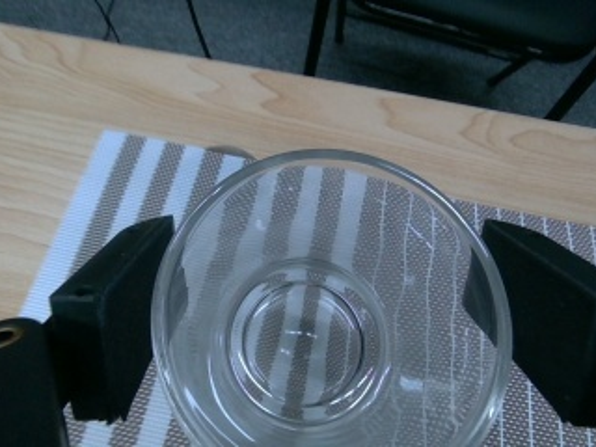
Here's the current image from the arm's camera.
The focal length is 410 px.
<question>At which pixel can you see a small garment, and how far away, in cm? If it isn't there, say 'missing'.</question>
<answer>missing</answer>
<question>Check: the point at (224, 95) nearer than 13 cm to camera?</question>
<answer>No</answer>
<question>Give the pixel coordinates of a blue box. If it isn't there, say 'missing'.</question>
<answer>missing</answer>
<question>At what distance from the camera does the striped placemat located at (121, 176) appear? Answer in a sentence. If it isn't there, say 'missing'.</question>
<answer>It's about 21.6 cm away.</answer>
